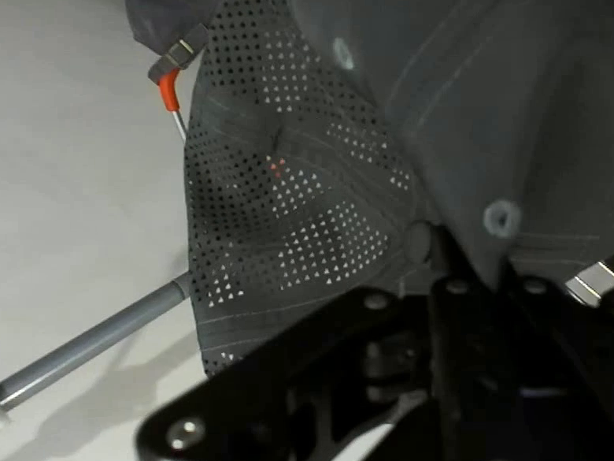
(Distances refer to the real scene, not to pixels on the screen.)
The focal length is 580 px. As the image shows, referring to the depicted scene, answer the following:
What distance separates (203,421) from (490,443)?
4.3 cm

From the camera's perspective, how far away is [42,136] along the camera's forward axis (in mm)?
1078

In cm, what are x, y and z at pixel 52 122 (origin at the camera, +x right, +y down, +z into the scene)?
(-46.4, -19.9, 110.7)

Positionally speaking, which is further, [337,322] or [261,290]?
[261,290]

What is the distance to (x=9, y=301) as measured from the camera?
829 mm

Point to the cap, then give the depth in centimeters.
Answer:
(525, 87), 13.3 centimeters

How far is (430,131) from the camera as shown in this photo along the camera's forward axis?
0.463ft

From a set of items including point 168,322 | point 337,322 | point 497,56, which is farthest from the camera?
point 168,322

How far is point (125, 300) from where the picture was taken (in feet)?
2.829

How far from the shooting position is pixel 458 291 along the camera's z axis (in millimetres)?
124

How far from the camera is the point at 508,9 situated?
133 mm

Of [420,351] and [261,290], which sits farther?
[261,290]

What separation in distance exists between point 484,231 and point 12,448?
70.7 centimetres

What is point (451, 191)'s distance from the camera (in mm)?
139

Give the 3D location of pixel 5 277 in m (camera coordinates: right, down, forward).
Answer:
(-0.418, 0.065, 0.857)

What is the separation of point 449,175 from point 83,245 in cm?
86.4

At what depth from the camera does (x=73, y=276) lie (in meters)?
0.875

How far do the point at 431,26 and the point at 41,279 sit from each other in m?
0.837
